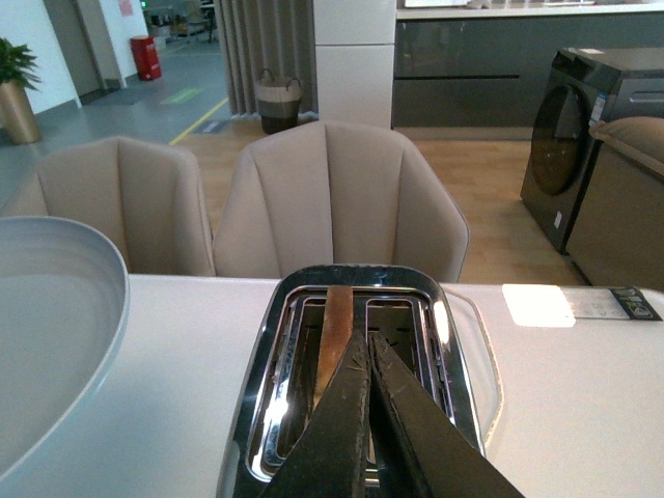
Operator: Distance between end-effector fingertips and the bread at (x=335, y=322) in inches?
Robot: 6.8 in
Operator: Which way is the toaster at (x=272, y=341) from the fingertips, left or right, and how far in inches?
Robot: Left by 2.1 in
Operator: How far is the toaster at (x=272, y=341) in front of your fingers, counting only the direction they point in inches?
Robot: 6.5 in
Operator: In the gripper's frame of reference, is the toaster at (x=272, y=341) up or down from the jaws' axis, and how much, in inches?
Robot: Down by 5.8 in
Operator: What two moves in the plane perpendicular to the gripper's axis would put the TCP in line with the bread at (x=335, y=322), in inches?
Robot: Left by 0.2 in / down by 4.1 in
